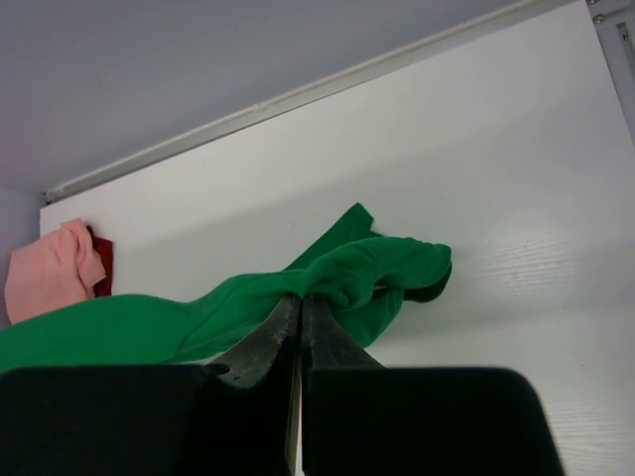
**For the spot at (508,160) and the spot at (282,72), which is farther from the camera?**
spot at (282,72)

**For the spot at (542,296) and the spot at (34,93), which is farther from the camera?**
spot at (34,93)

**For the spot at (339,119) and the spot at (501,337), which is farther from the camera?**
spot at (339,119)

**The spot at (534,355) is how far from the camera (cm)?**
46.3

**distance the spot at (508,160) and the spot at (534,355)
Use cm.**
24.5

